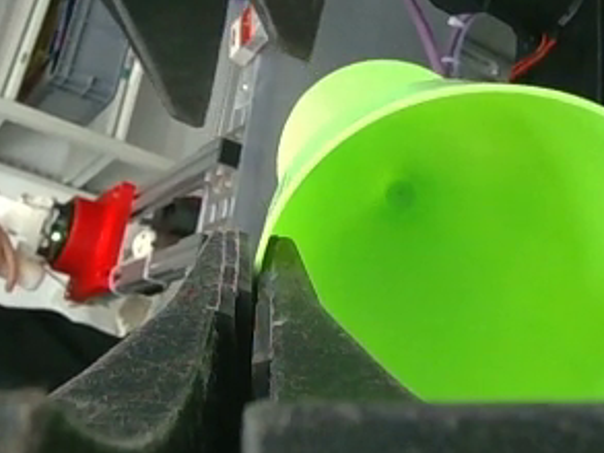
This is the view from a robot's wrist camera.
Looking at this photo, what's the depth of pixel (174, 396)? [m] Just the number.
0.076
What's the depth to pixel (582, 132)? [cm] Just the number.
14.2
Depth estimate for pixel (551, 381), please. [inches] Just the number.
6.5
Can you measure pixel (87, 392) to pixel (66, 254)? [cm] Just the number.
105.7
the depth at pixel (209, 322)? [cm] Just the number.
9.8
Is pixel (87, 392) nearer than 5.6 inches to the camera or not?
Yes
